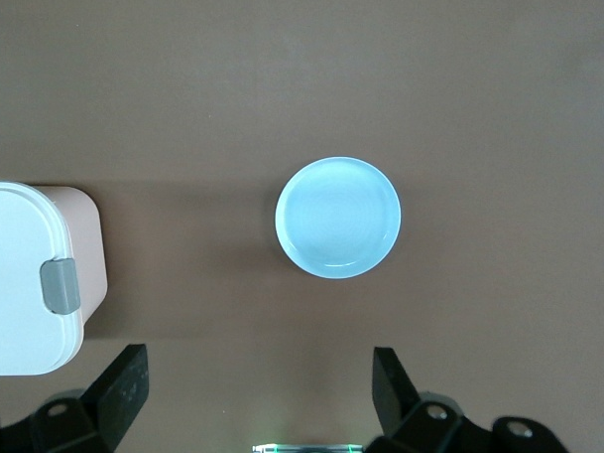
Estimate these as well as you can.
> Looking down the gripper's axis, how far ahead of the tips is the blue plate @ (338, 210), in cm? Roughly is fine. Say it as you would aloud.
forty-two centimetres
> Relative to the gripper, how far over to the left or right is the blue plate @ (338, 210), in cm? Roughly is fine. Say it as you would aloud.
right by nine centimetres
